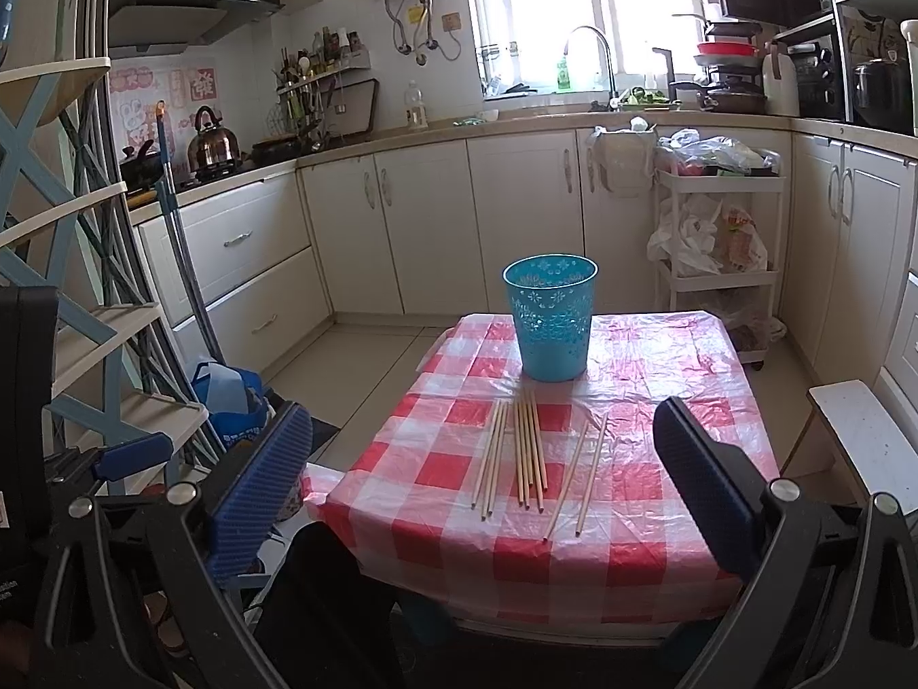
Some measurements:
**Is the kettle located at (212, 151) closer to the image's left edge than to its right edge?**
yes

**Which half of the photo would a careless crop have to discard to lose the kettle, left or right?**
left

